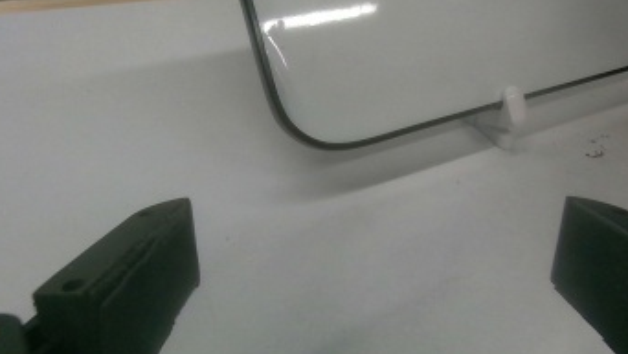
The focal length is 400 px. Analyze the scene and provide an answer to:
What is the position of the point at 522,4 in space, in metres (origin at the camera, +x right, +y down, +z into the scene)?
(0.116, -0.096, 0.218)

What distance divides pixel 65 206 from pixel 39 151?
0.049 m

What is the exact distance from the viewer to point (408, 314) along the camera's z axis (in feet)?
0.523

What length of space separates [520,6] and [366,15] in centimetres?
9.7

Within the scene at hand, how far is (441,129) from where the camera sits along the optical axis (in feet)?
0.797

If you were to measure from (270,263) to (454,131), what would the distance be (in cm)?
14.0

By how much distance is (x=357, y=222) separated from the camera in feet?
0.633

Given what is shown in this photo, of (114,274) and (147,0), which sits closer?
(114,274)

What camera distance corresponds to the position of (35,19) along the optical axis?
13.18 inches

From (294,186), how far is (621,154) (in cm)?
19.6

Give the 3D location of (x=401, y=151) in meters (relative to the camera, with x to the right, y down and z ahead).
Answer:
(0.051, -0.015, 0.229)

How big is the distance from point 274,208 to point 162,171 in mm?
66

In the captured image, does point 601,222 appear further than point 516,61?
No

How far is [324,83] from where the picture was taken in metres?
0.181

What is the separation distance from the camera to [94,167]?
21.8 cm

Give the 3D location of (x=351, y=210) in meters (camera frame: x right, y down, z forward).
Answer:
(0.019, 0.017, 0.198)

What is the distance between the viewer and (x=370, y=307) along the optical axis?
0.162 m

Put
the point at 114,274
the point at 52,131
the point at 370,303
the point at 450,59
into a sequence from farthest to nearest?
the point at 52,131 → the point at 450,59 → the point at 370,303 → the point at 114,274

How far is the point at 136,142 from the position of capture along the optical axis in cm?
23.2

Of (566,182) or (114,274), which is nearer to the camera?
(114,274)

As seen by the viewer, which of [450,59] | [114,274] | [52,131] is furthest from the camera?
[52,131]

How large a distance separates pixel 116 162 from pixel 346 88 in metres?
0.131

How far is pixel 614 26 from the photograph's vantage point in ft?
0.796
